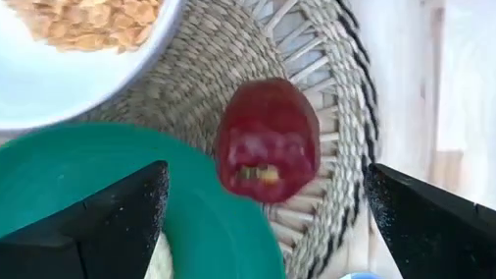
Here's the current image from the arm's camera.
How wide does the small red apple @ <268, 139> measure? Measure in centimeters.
6 centimeters
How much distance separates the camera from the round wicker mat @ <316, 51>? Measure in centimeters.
24 centimeters
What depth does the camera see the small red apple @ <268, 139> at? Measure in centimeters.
16 centimeters
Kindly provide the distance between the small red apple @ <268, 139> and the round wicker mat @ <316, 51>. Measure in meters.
0.11 meters
